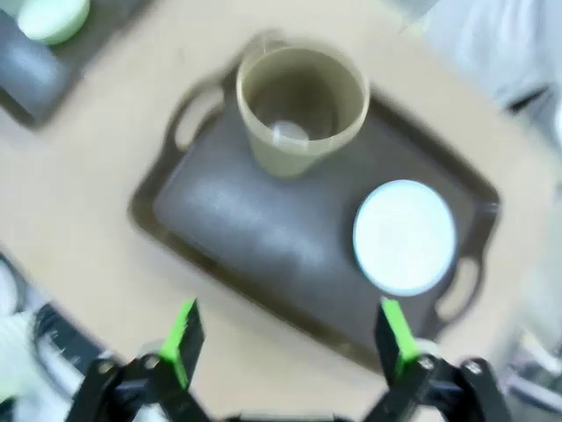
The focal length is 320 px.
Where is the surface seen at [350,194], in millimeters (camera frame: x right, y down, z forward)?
(78, -26, 359)

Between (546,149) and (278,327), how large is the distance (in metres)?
1.870

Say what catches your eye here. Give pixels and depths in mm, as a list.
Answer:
- cup (303,100): 295 mm

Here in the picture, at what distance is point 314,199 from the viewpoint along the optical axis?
35.4 centimetres

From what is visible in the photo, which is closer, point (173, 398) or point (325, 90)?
point (173, 398)

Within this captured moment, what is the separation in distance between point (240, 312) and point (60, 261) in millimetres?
234

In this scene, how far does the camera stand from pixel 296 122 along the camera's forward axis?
35.7 centimetres

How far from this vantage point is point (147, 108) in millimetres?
347

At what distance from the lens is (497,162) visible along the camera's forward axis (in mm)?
387

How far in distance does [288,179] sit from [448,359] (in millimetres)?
324

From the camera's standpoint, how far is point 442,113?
0.382 m

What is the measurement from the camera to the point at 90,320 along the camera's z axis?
12.87 inches

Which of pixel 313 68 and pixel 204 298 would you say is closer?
pixel 313 68

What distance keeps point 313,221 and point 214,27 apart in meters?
0.281

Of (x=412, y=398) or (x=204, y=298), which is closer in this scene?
(x=412, y=398)

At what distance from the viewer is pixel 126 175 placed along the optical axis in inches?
13.41

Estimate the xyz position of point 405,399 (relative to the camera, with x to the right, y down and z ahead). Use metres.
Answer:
(0.033, 0.049, 0.073)

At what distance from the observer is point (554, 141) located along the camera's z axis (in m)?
1.339
